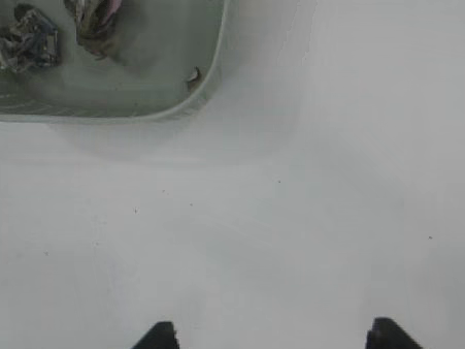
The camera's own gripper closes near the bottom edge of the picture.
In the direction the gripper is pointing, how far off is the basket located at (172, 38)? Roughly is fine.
22 cm
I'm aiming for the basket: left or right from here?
left
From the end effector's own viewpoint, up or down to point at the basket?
up
